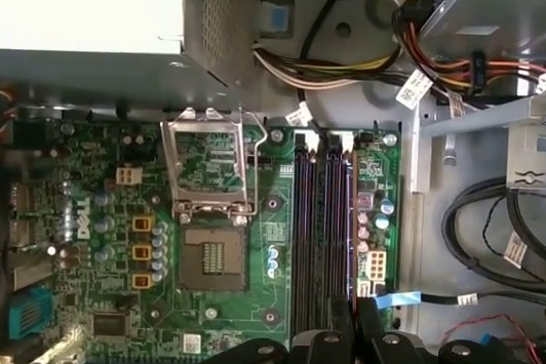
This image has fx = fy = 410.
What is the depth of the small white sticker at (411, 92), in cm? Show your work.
Actual size ≈ 2.0 cm
Opposite edges: (403, 104), (425, 75)
Apparent size = √((425 − 403)² + (104 − 75)²) = 36 px
Depth = focal length × actual size / apparent size = 410 × 2.0 / 36 = 22.8 cm
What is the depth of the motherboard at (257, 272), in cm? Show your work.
Actual size ≈ 23.7 cm
Opposite edges: (21, 272), (396, 272)
Apparent size = 396 − 21 = 375 px
Depth = focal length × actual size / apparent size = 410 × 23.7 / 375 = 25.9 cm
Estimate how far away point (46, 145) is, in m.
0.251
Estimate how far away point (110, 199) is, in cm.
25.7
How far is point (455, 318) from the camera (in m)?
0.284
